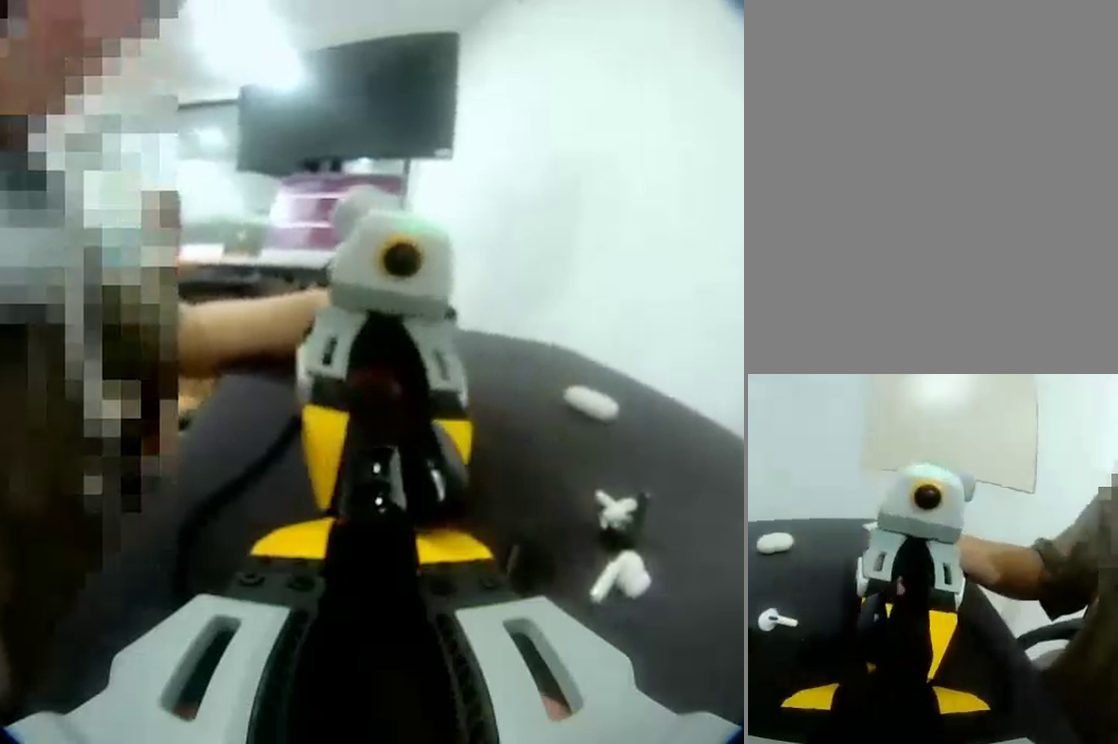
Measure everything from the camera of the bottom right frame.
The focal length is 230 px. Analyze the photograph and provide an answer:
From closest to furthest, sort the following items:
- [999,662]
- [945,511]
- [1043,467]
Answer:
[999,662], [945,511], [1043,467]

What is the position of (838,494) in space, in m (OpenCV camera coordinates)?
(-0.259, -0.187, 0.600)

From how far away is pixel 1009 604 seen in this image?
0.867 m

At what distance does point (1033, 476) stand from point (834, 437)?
0.650 m

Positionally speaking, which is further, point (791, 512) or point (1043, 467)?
point (1043, 467)

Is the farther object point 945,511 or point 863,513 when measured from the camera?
point 863,513

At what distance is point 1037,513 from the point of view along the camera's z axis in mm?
791

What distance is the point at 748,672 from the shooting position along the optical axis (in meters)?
0.098

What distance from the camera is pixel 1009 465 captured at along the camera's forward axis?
27.67 inches

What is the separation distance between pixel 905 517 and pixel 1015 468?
0.659m

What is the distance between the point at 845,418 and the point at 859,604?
571 millimetres

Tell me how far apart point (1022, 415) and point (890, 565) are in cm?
77.7

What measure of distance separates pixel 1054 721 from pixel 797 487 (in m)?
0.712

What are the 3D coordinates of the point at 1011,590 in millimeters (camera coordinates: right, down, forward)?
(118, 43, 331)

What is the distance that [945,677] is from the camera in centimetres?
13.5

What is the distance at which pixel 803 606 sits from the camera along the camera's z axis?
0.182 meters

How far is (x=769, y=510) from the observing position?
550 mm

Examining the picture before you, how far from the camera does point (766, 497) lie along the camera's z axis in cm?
53.5

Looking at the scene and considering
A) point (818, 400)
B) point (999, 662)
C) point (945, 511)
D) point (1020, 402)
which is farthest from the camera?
point (1020, 402)

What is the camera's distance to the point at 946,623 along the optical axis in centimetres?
15.0

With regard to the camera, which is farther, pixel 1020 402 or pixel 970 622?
pixel 1020 402

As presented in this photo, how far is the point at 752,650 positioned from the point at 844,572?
0.157 meters

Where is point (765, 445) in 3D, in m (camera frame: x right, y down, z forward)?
(-0.454, -0.348, 0.482)
